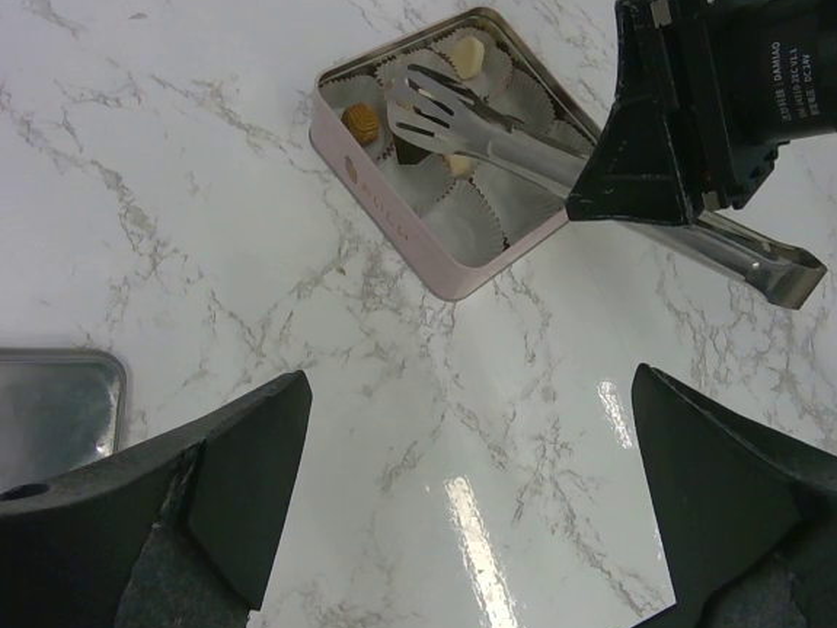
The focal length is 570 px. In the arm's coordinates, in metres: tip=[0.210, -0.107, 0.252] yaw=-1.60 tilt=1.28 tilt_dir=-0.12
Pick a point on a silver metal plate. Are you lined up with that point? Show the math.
Silver metal plate: pixel (63, 398)
Where the gripper would land, going straight down: (361, 479)
Error right in the picture ≈ -0.174 m
Error up in the picture ≈ 0.038 m
Picture right, in the arm's axes = (cos(yaw), sin(yaw)) = (cos(-1.60), sin(-1.60)) = (-0.029, -1.000)
Picture up, in the arm's axes = (-sin(yaw), cos(yaw)) = (1.000, -0.029)
Move = error right · picture right + error up · picture up = -0.174 · (-0.029, -1.000) + 0.038 · (1.000, -0.029) = (0.043, 0.173) m
Goal = tip + move = (0.210, -0.107) + (0.043, 0.173) = (0.253, 0.066) m
Distance to move = √(0.043² + 0.173²) = 0.178 m
Lined up (within 0.02 m)? 0.178 ≥ 0.02, so no
